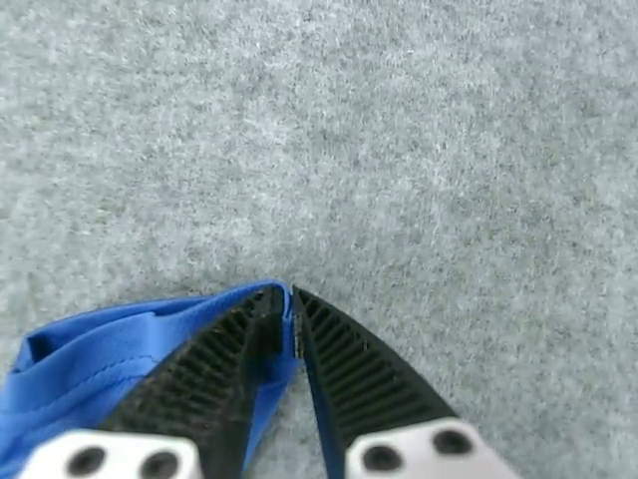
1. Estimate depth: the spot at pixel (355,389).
Around 9.3 cm
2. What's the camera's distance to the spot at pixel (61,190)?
Around 14.9 cm
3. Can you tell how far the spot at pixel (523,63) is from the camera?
Around 16.6 cm
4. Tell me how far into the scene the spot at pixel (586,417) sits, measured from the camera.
Around 16.2 cm
